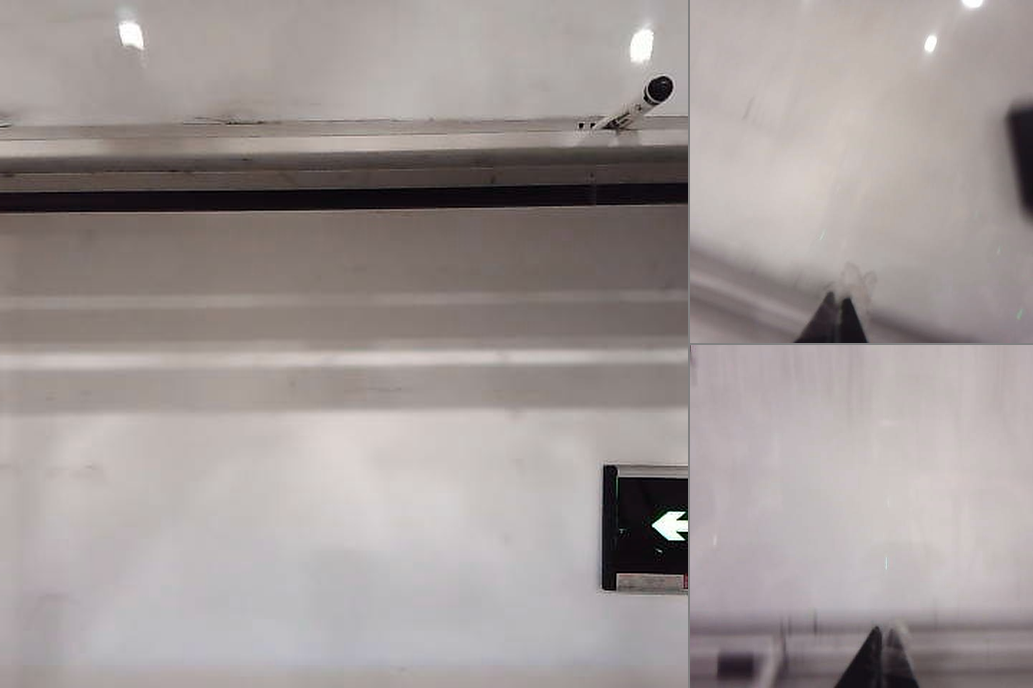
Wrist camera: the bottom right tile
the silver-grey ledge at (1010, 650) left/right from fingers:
Right: 0.115 metres.
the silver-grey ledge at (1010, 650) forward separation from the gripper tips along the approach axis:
0.197 metres.
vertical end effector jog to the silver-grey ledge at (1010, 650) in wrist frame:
Down: 0.217 metres.
